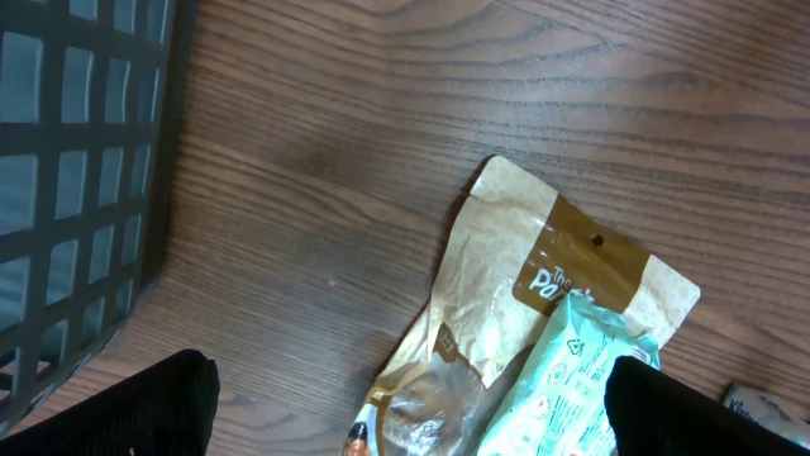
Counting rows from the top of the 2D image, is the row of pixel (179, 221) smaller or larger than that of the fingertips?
Smaller
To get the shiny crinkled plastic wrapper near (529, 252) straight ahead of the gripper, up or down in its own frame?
Down
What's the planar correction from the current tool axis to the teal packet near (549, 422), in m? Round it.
Right 0.08 m, down 0.11 m
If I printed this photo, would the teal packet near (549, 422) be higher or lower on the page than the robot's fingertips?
Lower
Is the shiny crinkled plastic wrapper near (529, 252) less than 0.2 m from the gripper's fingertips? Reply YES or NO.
YES
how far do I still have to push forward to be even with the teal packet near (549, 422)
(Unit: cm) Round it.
Approx. 8 cm
